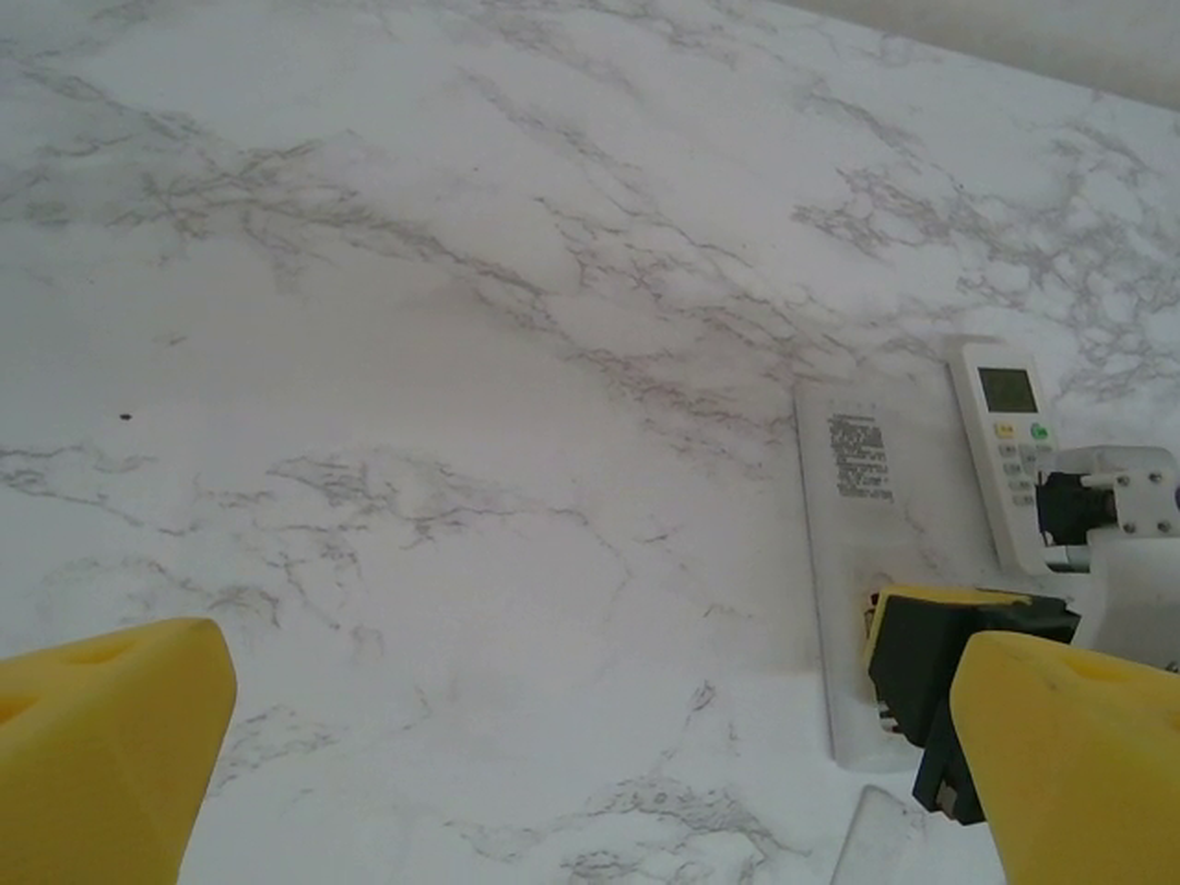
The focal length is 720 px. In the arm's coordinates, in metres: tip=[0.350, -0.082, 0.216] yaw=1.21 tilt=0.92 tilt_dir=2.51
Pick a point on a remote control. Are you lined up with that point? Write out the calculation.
Remote control: at (1009, 443)
Where the gripper would land if lowered straight down: (423, 690)
Offset right in the image: about 0.301 m
Offset up in the image: about 0.132 m
Image right, in the arm's axes = (cos(yaw), sin(yaw)) = (cos(1.21), sin(1.21)) = (0.353, 0.936)
Image up, in the arm's axes = (-sin(yaw), cos(yaw)) = (-0.936, 0.353)
Move = offset right * image right + offset up * image up = 0.301 * (0.353, 0.936) + 0.132 * (-0.936, 0.353) = (-0.017, 0.328) m
Target = tip + move = (0.350, -0.082) + (-0.017, 0.328) = (0.333, 0.246) m
Distance to move = sqrt((-0.017)^2 + 0.328^2) = 0.328 m
Lined up (within 0.02 m)? 0.328 >= 0.02, so no
